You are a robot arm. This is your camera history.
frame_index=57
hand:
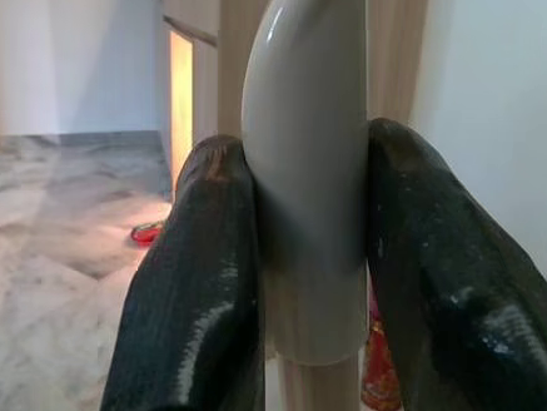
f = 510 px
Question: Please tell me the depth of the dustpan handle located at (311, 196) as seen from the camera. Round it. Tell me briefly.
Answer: Depth: 8 cm.

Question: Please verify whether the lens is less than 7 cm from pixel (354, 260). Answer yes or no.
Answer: No.

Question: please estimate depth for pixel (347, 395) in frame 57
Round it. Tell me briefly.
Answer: About 12 cm.

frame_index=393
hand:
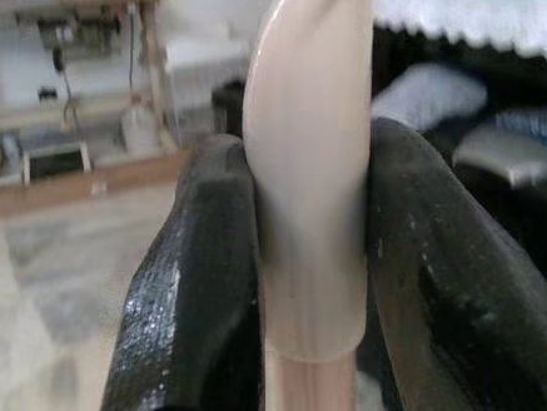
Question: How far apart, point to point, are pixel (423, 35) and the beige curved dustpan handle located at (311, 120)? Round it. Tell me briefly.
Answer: About 118 cm.

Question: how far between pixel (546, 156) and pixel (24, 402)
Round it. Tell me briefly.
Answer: 110 cm

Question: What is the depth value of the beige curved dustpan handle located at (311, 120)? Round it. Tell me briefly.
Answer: Approximately 8 cm.

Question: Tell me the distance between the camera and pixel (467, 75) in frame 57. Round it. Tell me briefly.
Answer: 88 cm or so.

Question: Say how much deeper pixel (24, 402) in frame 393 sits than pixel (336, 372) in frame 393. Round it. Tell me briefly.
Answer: 93 cm.

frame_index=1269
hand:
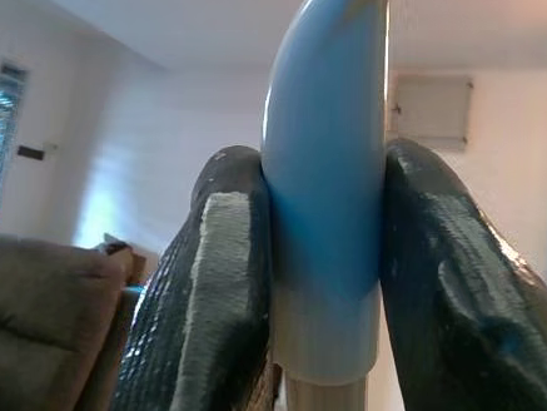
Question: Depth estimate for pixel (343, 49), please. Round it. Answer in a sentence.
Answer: That's 7 cm.

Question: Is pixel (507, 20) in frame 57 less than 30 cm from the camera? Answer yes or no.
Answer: No.

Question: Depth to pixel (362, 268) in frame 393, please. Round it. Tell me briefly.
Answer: Depth: 10 cm.

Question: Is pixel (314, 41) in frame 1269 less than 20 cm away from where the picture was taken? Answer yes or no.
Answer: Yes.

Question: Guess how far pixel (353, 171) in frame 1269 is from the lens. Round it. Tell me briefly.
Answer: 8 cm or so.

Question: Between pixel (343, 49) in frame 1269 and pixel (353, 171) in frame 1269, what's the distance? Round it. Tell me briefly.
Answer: Just about 2 cm.

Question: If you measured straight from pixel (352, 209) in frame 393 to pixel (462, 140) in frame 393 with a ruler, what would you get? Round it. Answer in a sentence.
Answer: My estimate is 96 cm.

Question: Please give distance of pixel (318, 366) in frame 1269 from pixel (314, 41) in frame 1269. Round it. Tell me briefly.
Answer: Roughly 6 cm in a straight line.

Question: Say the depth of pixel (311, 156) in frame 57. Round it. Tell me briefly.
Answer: Roughly 8 cm.

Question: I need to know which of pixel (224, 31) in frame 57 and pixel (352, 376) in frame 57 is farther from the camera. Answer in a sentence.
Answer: I'd go with pixel (224, 31) in frame 57.

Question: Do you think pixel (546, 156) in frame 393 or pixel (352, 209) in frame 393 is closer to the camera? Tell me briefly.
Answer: Going with pixel (352, 209) in frame 393.

